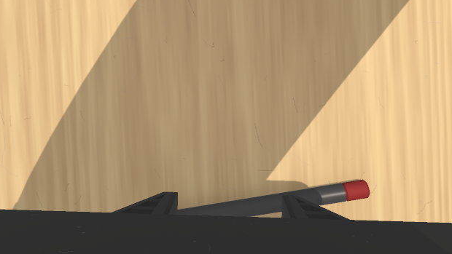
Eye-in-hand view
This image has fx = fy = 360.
**How far should the end effector advance along its axis to be level with the pen? Use centimeters.**
2.7 centimeters

**How far should the end effector advance along its axis to be level with the surface at column 120, row 20? Use centimeters.**
3.6 centimeters

**How far should the end effector advance along its axis to be level with the surface at column 109, row 29? Use centimeters.**
3.6 centimeters

